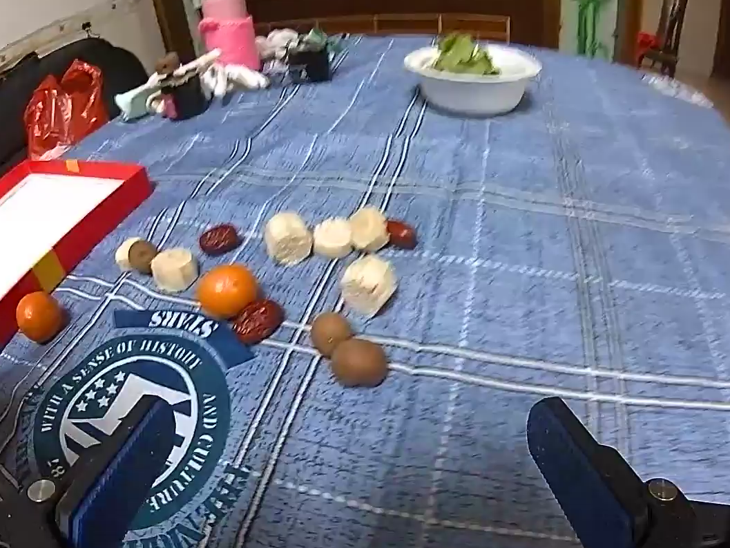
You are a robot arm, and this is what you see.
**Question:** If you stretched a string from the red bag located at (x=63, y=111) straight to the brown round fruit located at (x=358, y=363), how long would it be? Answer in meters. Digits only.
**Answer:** 1.093

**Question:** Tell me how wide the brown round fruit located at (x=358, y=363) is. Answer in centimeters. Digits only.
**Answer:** 2.8

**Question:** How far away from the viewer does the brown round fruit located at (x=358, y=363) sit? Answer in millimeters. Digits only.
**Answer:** 203

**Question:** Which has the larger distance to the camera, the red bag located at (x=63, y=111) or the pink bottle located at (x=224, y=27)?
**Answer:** red bag

